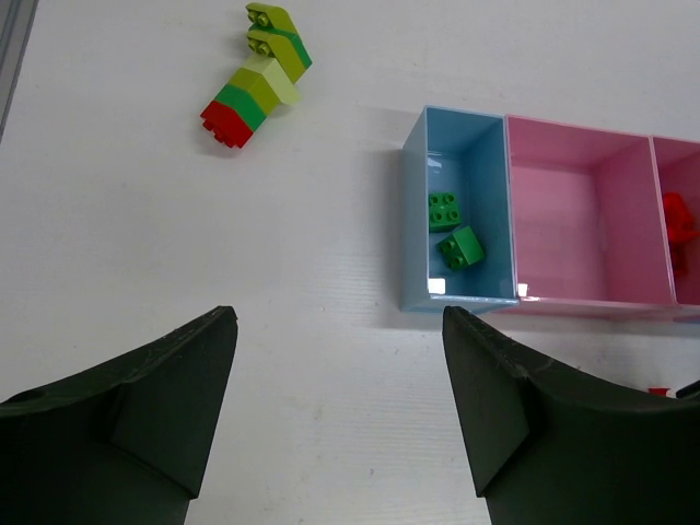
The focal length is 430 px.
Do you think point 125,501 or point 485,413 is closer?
point 125,501

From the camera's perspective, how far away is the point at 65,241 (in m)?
0.347

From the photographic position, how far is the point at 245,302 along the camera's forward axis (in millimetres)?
363

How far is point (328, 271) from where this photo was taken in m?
0.383

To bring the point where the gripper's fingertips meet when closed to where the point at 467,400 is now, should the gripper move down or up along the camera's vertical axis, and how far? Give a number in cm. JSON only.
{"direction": "down", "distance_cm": 2.0}

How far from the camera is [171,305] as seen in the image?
1.151 feet

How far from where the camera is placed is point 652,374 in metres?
0.419

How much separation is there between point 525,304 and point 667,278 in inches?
5.23

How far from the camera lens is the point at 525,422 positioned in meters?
0.078

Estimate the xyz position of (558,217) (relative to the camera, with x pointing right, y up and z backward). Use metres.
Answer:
(0.212, 0.053, -0.439)

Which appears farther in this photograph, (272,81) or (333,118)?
(333,118)

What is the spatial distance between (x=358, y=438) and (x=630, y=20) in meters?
0.594

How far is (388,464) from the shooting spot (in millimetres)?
354

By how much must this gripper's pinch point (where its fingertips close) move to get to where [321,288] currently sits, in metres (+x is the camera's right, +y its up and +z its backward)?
(-0.022, -0.001, -0.228)

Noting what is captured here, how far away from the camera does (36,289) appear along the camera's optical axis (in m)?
0.335

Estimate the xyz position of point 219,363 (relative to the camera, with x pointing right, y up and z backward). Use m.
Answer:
(-0.042, -0.030, -0.133)

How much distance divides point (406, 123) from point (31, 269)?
1.172 feet

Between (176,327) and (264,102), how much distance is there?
206 mm

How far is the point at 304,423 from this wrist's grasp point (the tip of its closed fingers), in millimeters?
230

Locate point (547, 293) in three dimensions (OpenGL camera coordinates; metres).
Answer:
(0.190, -0.024, -0.416)

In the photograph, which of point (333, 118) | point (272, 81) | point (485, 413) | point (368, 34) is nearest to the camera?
point (485, 413)

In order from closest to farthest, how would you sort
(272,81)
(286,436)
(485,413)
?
(485,413)
(286,436)
(272,81)

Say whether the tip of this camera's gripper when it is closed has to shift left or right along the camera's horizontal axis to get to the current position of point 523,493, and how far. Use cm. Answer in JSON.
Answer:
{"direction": "right", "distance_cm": 3.8}

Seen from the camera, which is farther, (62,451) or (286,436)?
(286,436)

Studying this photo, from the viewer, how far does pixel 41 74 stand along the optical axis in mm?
375

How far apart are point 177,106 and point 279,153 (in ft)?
0.335

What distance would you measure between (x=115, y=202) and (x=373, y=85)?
270 mm
